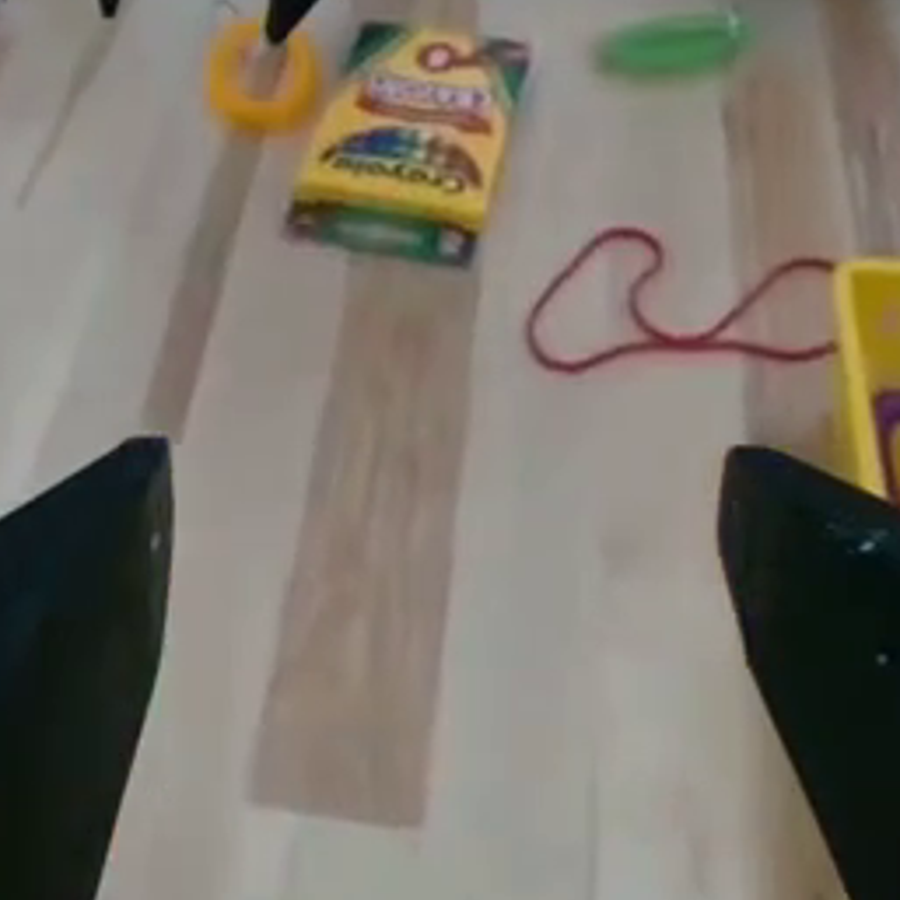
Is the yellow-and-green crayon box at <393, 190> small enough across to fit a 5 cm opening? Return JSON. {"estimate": false}
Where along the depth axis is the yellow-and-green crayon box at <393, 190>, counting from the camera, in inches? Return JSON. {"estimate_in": 16.2}
